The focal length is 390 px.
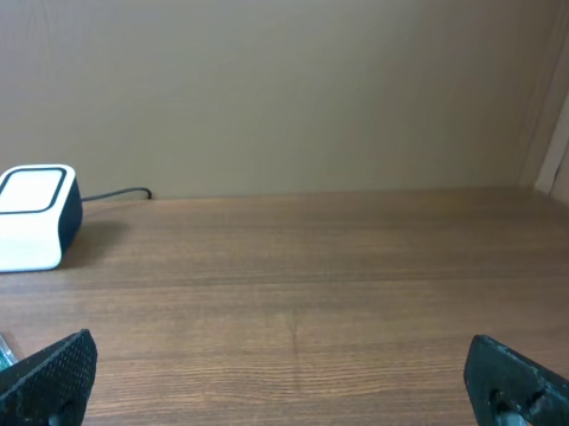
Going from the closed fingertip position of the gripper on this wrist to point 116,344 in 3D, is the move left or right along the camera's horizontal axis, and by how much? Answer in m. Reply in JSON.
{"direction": "left", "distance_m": 0.147}

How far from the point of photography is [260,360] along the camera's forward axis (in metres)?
0.326

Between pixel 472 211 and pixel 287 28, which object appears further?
pixel 472 211

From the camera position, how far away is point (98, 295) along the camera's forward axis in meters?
0.397

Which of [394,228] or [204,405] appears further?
[394,228]

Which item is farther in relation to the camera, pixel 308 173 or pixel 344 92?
pixel 308 173

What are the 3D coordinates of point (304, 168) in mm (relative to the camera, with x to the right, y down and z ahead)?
(32, -71, 620)

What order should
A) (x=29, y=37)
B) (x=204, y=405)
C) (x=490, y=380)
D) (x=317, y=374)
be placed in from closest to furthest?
1. (x=490, y=380)
2. (x=204, y=405)
3. (x=317, y=374)
4. (x=29, y=37)

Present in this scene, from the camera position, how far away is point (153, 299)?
15.47 inches

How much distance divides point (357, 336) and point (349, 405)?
0.239ft

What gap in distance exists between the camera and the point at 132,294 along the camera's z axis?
40.0 centimetres

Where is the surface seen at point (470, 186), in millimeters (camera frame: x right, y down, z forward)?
(324, -47, 672)

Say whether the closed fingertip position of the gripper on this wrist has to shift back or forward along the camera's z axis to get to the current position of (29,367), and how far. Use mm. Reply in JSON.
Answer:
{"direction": "back", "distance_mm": 23}

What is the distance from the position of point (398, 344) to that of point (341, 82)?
382mm

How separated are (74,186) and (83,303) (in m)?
0.165

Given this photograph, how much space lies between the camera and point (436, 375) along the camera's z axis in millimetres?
315

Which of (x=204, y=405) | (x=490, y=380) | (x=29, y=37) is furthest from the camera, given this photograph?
(x=29, y=37)

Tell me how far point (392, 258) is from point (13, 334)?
403 millimetres

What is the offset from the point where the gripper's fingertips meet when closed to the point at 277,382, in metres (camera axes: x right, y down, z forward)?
(-0.004, 0.101, 0.210)

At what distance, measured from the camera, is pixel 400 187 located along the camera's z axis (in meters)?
0.656

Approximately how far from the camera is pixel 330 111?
1.915ft

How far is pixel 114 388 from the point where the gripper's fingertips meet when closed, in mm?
263

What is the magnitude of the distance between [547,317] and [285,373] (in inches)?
10.66

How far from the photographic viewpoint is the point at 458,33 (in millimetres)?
554

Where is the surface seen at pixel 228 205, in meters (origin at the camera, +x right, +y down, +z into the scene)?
(-0.087, -0.012, 0.596)

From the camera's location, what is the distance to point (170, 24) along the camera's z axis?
0.505 metres

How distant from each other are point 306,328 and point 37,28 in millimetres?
503
